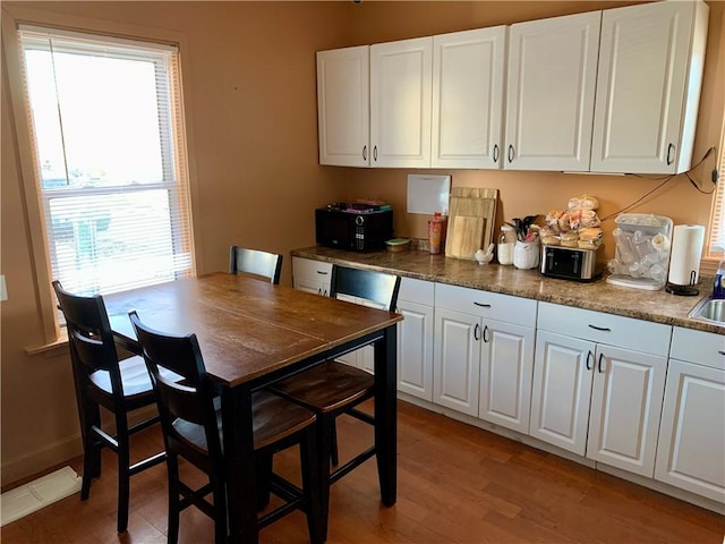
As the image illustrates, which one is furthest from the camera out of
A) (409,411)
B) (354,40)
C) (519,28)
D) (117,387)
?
(354,40)

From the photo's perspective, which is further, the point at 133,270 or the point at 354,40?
the point at 354,40

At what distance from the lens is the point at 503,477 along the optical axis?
2.55 m

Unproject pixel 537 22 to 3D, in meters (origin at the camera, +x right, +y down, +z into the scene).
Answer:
(0.87, -1.25, 2.65)

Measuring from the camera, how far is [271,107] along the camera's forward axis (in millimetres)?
3406

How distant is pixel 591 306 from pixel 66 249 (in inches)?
99.5

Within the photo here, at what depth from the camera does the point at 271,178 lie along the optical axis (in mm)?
3494

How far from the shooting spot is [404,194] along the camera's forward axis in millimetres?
3734

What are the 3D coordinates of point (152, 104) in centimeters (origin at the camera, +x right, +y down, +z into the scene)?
(-113, -90, 286)

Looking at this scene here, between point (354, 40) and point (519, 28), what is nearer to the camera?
point (519, 28)

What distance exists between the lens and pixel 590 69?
99.8 inches

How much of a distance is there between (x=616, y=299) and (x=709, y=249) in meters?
0.65

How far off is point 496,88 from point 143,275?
2189mm

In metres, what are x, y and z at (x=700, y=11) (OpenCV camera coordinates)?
(1.47, -1.13, 2.31)

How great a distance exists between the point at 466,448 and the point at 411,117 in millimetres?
1932

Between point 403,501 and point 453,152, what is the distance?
1.90 meters

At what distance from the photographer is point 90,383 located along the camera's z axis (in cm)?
228

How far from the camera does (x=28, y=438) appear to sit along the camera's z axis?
2.59 meters

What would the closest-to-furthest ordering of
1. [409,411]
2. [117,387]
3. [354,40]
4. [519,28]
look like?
[117,387] → [519,28] → [409,411] → [354,40]

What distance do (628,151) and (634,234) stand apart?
437 mm

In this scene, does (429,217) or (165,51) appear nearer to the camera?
(165,51)

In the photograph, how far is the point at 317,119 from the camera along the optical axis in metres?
3.71

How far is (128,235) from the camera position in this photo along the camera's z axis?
287 centimetres
